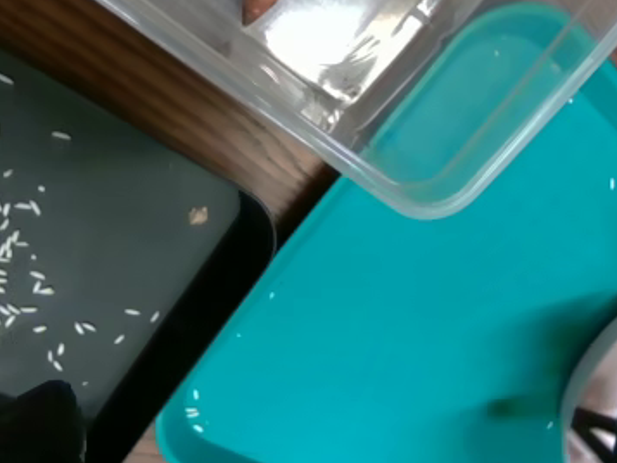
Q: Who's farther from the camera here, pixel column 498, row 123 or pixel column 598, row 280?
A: Pixel column 598, row 280.
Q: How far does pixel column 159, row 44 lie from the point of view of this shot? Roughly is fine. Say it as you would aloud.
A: Twenty-two centimetres.
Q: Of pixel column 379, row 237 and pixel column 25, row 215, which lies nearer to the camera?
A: Pixel column 25, row 215.
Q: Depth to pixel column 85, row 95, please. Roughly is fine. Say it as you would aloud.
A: Twenty-three centimetres.
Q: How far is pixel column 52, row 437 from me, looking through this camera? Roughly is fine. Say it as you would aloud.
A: Nine centimetres.
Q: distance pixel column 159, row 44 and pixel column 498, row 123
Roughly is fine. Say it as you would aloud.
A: Thirteen centimetres.
